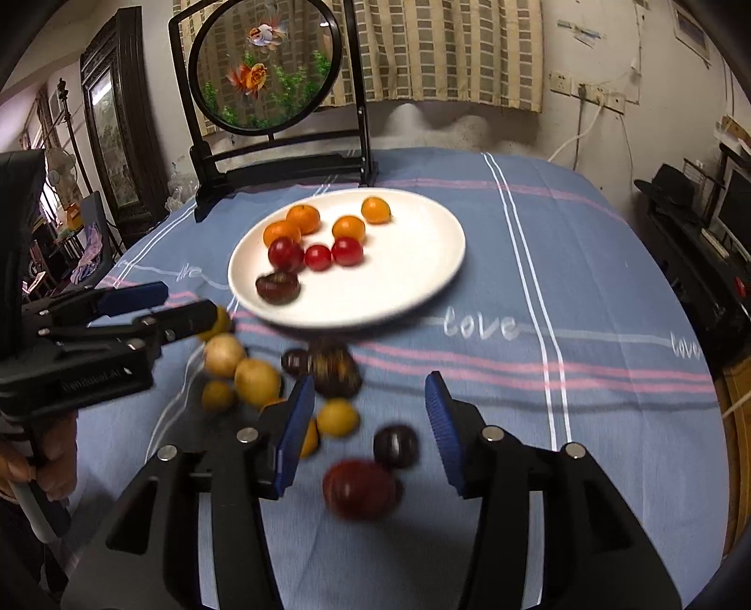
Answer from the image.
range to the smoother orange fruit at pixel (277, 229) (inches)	12.2
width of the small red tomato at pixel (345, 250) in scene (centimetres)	3.3
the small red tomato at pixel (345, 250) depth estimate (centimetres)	29.1
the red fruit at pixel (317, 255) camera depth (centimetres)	29.2
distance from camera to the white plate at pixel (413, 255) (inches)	12.1
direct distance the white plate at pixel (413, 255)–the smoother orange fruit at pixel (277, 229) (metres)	0.156
